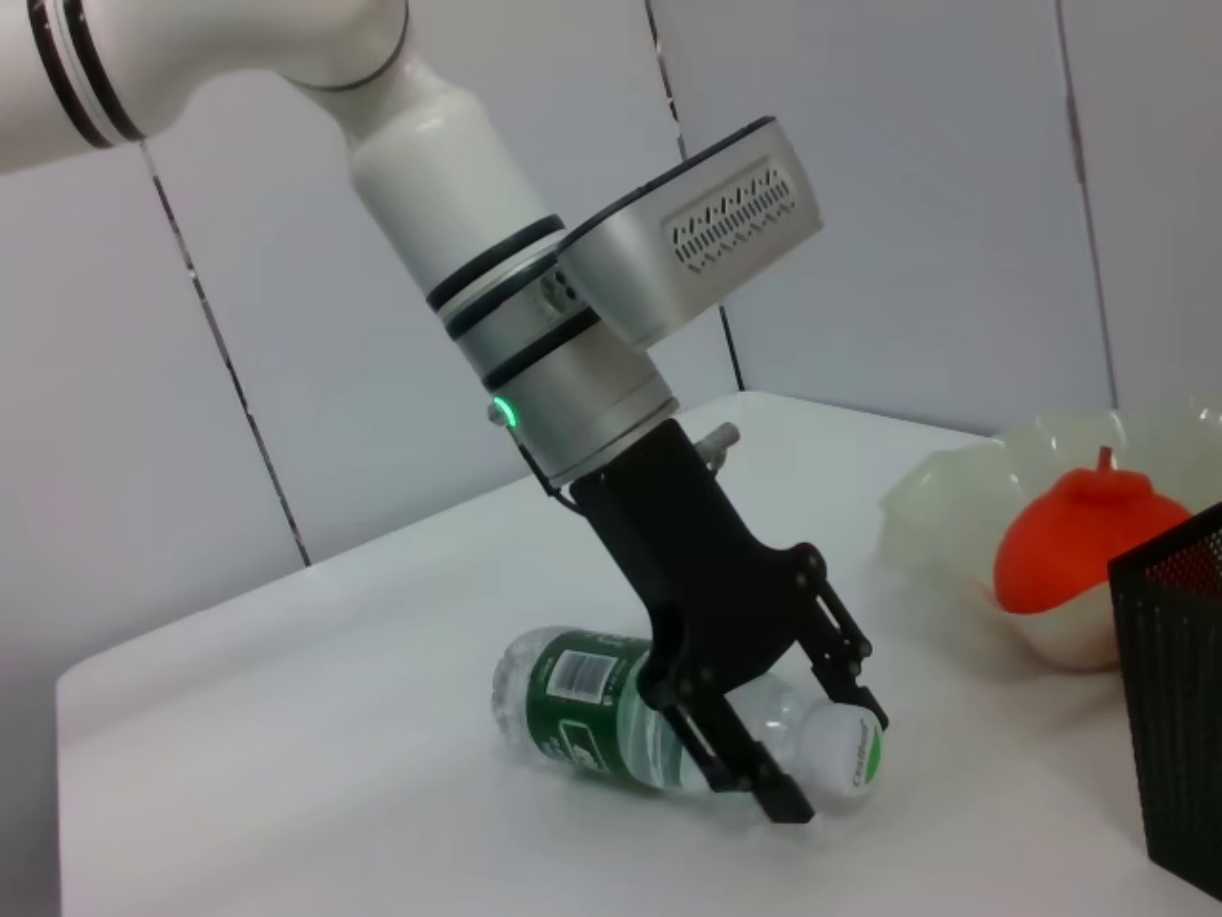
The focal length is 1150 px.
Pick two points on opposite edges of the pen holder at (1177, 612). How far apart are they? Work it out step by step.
Physical size ≈ 10.9 cm
Opposite edges: (1165, 533), (1165, 868)
Size in the image = 868 - 533 = 335 px
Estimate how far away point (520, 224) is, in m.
0.391
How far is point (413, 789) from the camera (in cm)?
54.3
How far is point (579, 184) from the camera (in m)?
0.927
